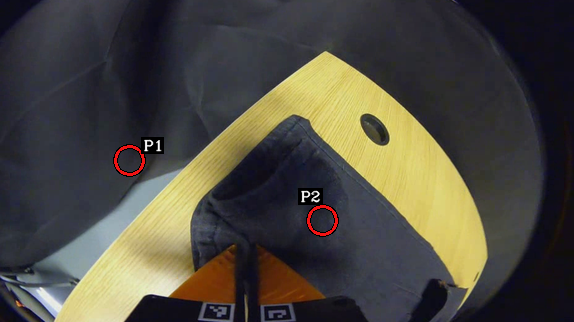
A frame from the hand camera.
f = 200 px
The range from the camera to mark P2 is 6.9in.
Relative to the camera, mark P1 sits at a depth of 20.2in.
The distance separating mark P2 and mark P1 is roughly 26.0in.
